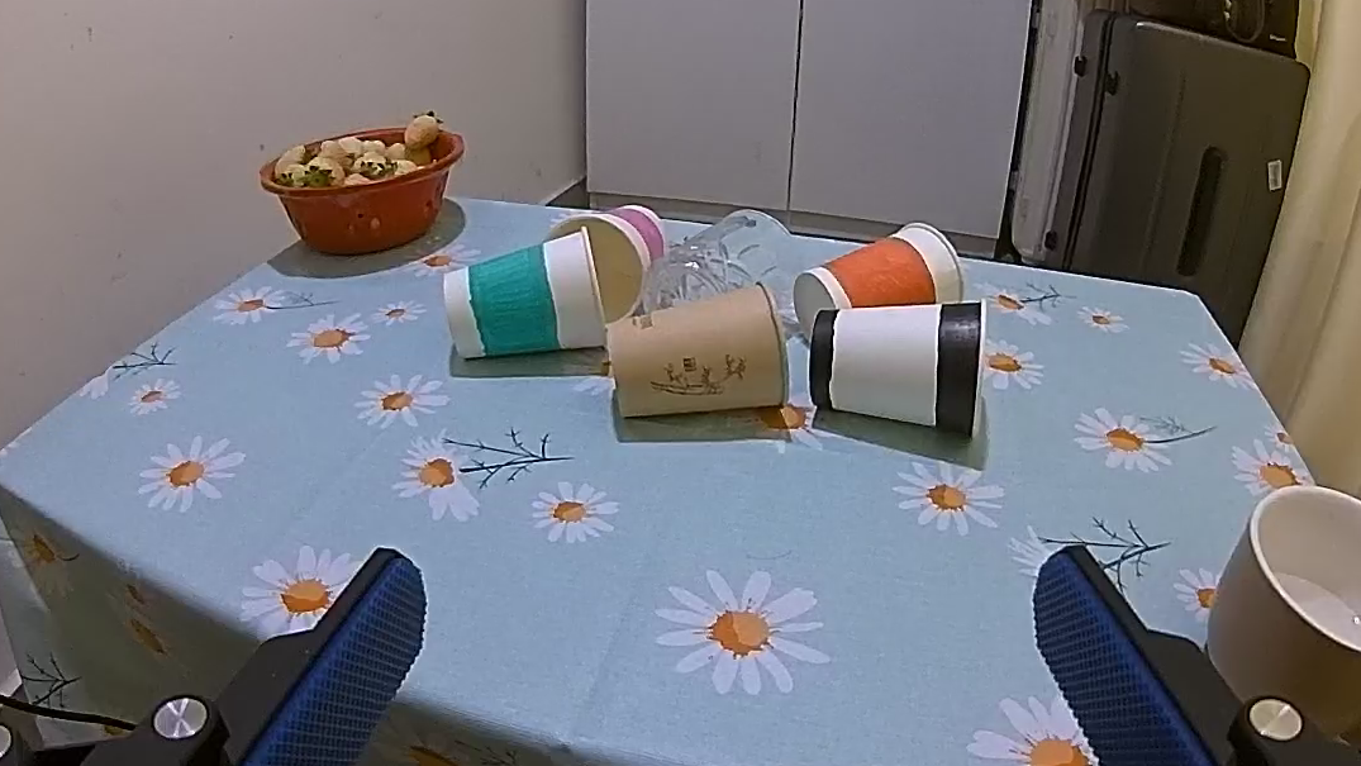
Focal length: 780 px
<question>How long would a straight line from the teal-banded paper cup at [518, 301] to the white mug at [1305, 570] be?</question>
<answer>About 43.7 centimetres.</answer>
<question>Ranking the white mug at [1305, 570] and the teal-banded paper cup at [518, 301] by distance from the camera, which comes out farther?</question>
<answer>The teal-banded paper cup.</answer>
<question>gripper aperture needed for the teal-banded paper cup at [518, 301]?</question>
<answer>About 6.0 centimetres.</answer>
